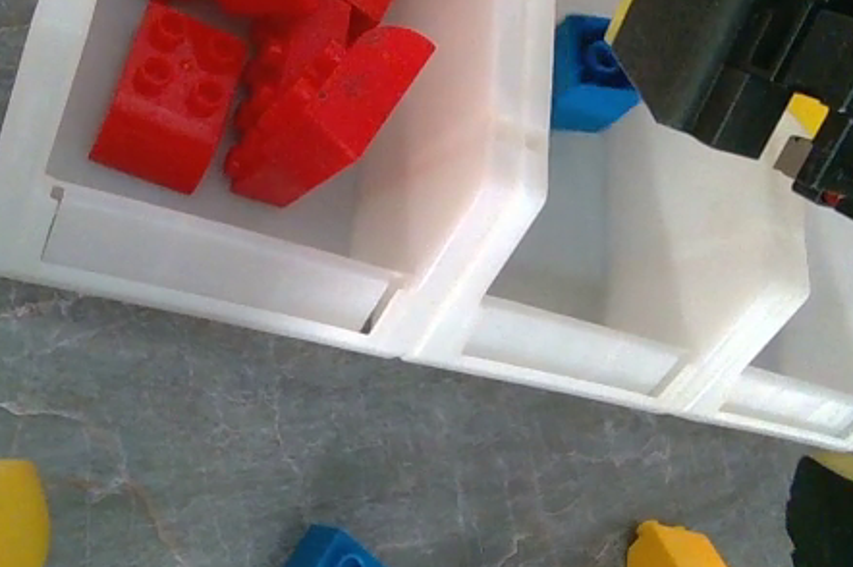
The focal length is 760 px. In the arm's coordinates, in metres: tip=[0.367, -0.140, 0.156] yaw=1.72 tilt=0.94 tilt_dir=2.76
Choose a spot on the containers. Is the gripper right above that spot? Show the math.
Containers: pixel (469, 311)
Spot straight below the gripper: (121, 481)
Gap right in the image ≈ 0.082 m
Gap up in the image ≈ 0.048 m
Image right, in the arm's axes = (cos(yaw), sin(yaw)) = (cos(1.72), sin(1.72)) = (-0.149, 0.989)
Image up, in the arm's axes = (-sin(yaw), cos(yaw)) = (-0.989, -0.149)
Move = gap right × image right + gap up × image up = 0.082 × (-0.149, 0.989) + 0.048 × (-0.989, -0.149) = (-0.060, 0.074) m
New position = tip + move = (0.367, -0.140) + (-0.060, 0.074) = (0.307, -0.066) m
Length of the move = √((-0.060)² + 0.074²) = 0.095 m
Lined up (within 0.02 m)? 0.095 ≥ 0.02, so no
